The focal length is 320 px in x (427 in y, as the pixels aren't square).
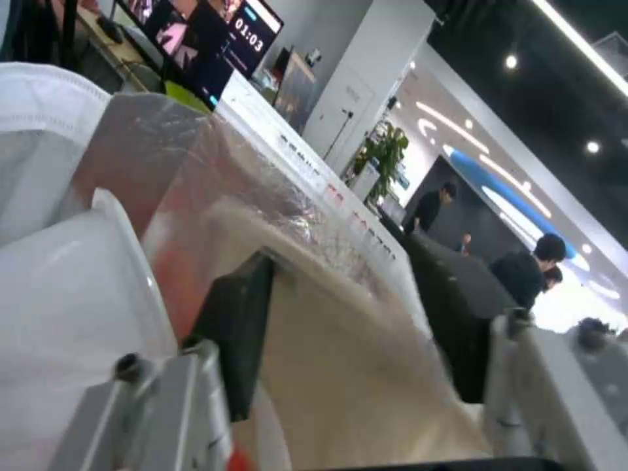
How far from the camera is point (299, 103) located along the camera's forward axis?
225.0cm

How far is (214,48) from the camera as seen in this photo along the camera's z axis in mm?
1298

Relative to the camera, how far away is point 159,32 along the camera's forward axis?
1286mm

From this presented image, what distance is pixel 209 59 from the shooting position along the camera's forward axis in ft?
4.28

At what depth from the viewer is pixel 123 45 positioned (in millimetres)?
1262

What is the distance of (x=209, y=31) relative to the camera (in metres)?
1.29

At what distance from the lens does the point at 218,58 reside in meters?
1.30
